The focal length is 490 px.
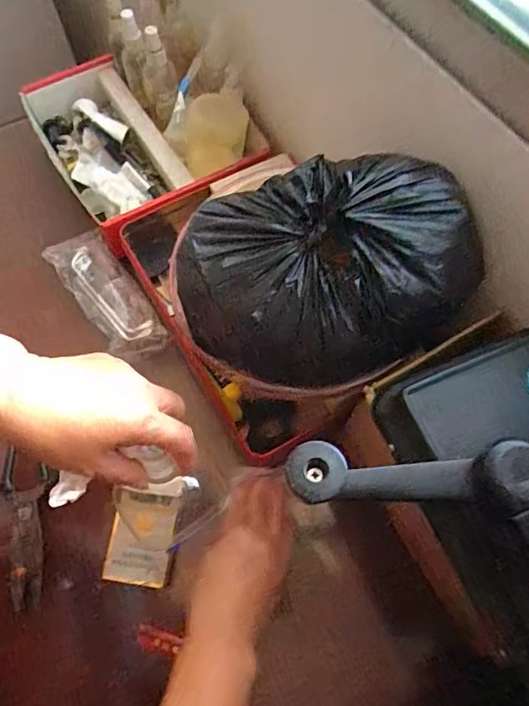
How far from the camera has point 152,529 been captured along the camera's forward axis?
0.437 meters

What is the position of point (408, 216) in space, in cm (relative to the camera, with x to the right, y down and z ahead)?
(9.5, -9.1, 32.2)

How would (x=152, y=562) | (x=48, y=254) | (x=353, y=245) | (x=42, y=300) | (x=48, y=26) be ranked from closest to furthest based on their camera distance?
1. (x=353, y=245)
2. (x=152, y=562)
3. (x=48, y=254)
4. (x=42, y=300)
5. (x=48, y=26)

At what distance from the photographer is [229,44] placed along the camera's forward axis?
533mm

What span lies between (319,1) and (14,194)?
426 millimetres

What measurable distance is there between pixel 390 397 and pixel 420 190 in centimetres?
14.0

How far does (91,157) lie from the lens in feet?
1.915

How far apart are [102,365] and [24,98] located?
0.471m

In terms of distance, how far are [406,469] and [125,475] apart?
181 mm

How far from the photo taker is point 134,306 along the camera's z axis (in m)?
0.535

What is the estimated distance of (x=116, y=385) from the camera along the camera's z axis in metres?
0.315

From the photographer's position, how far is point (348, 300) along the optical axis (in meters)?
0.332

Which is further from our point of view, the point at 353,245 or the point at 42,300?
the point at 42,300

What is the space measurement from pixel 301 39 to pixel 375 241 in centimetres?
35.6

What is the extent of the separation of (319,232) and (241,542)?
24.9 cm

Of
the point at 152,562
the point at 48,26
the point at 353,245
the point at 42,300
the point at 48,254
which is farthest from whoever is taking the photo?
the point at 48,26

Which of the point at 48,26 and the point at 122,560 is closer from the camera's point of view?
the point at 122,560

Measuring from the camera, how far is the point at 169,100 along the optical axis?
579mm

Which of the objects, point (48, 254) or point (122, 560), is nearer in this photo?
point (122, 560)

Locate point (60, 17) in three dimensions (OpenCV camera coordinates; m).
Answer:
(-0.436, -0.717, 1.040)

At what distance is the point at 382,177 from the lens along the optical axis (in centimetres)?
33.2

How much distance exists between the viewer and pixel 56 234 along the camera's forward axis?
24.90 inches

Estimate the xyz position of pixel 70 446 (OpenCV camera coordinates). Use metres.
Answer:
(-0.113, 0.054, 0.283)
